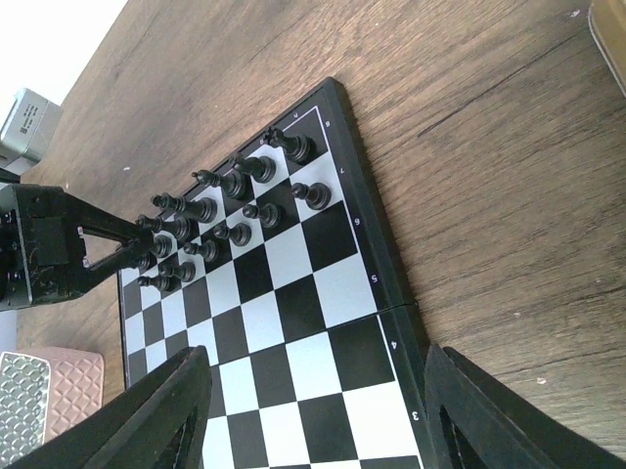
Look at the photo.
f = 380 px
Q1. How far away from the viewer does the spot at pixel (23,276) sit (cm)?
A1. Depth: 20.3 cm.

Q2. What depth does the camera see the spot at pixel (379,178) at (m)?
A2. 0.216 m from the camera.

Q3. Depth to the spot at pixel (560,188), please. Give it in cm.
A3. Roughly 15.9 cm from the viewpoint.

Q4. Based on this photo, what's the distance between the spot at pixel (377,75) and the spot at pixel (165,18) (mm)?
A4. 309 mm

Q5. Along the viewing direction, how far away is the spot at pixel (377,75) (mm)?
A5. 226 mm.

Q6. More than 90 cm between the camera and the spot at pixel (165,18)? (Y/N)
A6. N.

